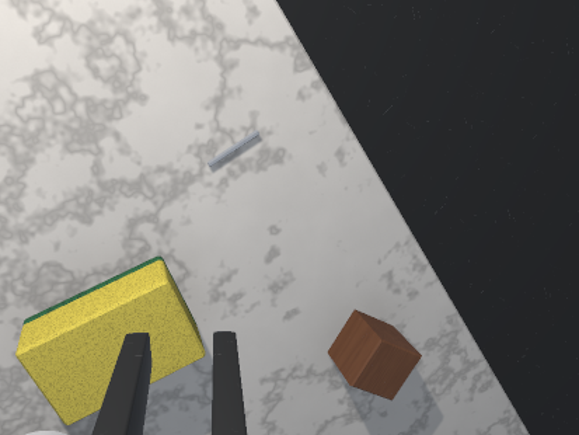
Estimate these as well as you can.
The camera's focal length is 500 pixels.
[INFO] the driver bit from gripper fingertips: 23.0 cm
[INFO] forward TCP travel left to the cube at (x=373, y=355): 18.6 cm
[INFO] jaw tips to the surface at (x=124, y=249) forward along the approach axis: 20.2 cm
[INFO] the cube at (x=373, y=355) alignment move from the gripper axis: Right: 12.2 cm; down: 19.3 cm
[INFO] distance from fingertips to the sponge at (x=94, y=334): 22.0 cm
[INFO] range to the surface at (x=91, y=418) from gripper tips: 31.3 cm
